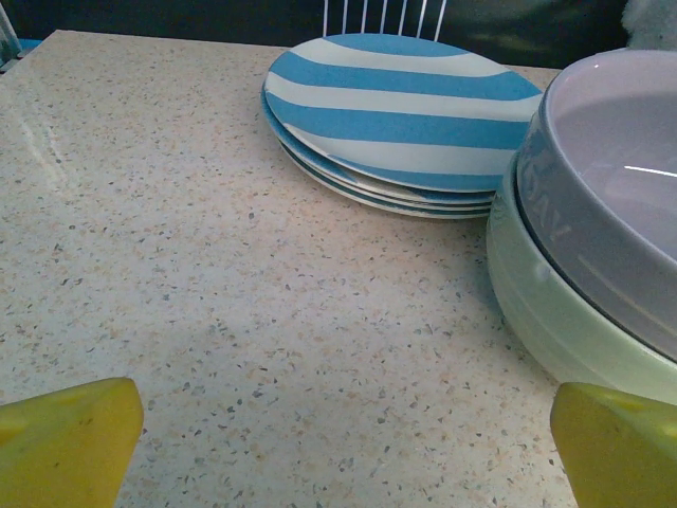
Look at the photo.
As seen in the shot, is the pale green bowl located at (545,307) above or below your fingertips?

The pale green bowl located at (545,307) appears above the fingertips in the shot.

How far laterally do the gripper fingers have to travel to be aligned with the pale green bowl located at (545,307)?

From here, 2.8 inches to the right.

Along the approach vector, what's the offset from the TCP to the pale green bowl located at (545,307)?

That'd be 2.2 inches.

